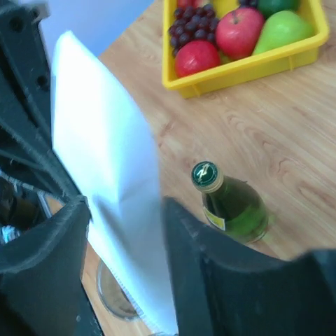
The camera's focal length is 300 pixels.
How far does the filter at pixel 107,160 sit from the gripper fingertips, in cm? A rough figure will do. 3 cm.
